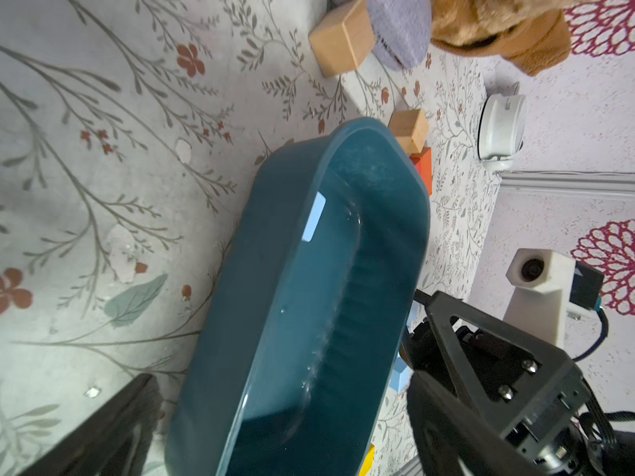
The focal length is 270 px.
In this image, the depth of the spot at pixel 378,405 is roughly 22 cm.
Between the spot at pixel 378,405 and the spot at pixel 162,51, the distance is 26 cm.
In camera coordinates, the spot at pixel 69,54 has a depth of 9 cm.
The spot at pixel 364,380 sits 23 cm from the camera.
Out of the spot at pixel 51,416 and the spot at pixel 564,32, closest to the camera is the spot at pixel 51,416.
